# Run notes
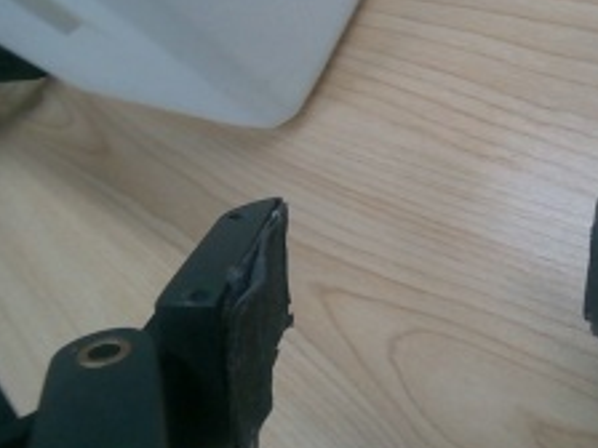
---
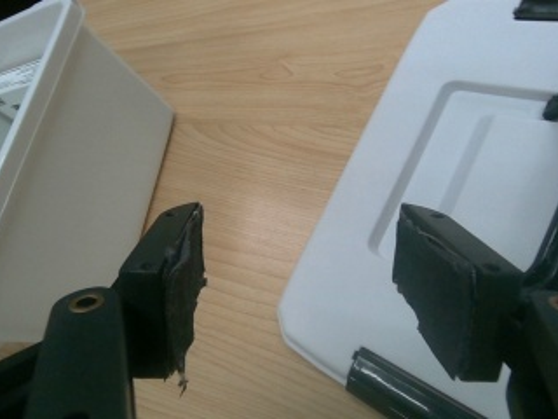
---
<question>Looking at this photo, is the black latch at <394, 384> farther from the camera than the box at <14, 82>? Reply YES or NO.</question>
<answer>NO</answer>
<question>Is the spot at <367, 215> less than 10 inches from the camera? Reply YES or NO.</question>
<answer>YES</answer>
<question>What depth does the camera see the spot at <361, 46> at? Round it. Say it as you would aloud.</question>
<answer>eleven inches</answer>
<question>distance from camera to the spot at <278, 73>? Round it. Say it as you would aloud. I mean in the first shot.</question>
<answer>seven inches</answer>
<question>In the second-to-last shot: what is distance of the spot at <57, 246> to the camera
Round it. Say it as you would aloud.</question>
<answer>ten inches</answer>
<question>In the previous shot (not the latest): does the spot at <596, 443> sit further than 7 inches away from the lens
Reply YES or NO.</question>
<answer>NO</answer>
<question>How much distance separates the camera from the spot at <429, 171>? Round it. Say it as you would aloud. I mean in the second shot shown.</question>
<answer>eight inches</answer>
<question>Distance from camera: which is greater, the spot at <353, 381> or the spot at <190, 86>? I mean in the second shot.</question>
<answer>the spot at <190, 86></answer>
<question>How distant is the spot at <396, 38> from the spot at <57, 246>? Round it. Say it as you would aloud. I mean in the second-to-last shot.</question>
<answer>six inches</answer>
